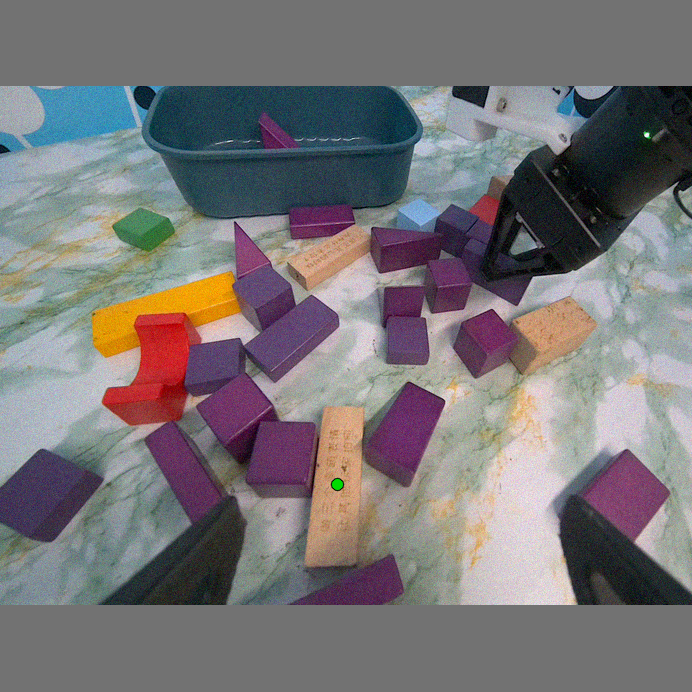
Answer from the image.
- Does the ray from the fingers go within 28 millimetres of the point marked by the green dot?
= No.
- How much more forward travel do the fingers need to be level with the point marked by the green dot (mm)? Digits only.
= 57
